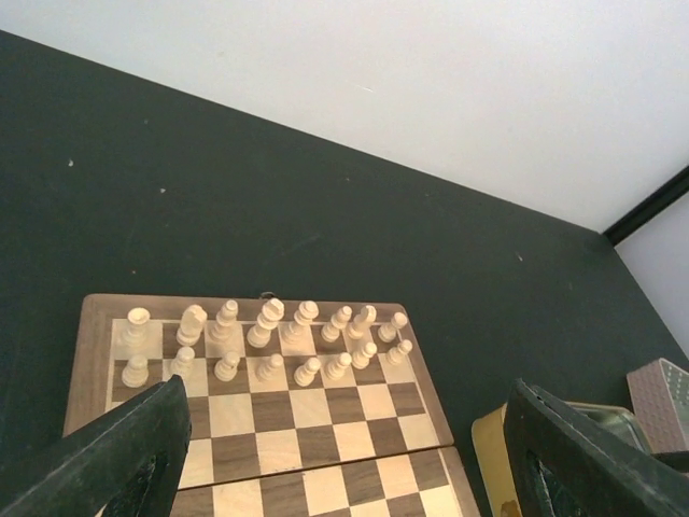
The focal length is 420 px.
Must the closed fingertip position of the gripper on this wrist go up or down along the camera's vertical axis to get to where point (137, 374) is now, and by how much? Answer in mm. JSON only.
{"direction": "down", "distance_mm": 42}

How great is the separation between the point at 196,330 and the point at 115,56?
0.43 m

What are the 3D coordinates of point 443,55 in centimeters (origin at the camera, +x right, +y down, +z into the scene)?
(13.4, -28.3, 57.7)

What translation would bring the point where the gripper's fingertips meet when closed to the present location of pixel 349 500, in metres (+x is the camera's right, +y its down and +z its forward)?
(0.002, 0.136, 0.201)

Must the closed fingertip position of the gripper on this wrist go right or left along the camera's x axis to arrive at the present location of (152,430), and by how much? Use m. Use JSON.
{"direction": "left", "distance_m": 0.037}

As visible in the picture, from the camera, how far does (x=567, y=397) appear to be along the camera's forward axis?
1.644ft

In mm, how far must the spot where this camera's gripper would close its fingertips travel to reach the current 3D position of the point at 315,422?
245

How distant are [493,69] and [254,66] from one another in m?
0.34

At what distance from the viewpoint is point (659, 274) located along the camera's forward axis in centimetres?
80.5

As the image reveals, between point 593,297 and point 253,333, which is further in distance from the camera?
point 593,297

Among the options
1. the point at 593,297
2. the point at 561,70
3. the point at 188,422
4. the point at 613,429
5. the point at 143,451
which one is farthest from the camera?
the point at 593,297

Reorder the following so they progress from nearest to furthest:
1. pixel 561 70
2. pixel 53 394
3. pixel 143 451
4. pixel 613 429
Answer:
1. pixel 143 451
2. pixel 53 394
3. pixel 613 429
4. pixel 561 70

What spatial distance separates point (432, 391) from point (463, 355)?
0.321 ft

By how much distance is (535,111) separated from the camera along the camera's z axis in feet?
2.16

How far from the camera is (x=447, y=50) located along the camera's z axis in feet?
1.88

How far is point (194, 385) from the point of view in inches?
11.85

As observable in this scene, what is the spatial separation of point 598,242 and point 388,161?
1.555 ft

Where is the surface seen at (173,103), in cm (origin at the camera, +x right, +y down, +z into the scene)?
(-21.9, -20.1, 53.3)

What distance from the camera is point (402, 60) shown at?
57.7cm

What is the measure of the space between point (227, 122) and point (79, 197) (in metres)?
0.23

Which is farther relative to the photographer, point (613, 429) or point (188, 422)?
point (613, 429)

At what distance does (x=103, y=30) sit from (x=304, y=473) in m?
0.55

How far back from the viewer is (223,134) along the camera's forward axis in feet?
1.76

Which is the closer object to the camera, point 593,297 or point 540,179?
point 593,297

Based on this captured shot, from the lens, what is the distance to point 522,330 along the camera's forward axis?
0.54m

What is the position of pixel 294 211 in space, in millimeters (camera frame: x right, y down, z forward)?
(-60, -59, 498)

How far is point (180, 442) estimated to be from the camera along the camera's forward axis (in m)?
0.09
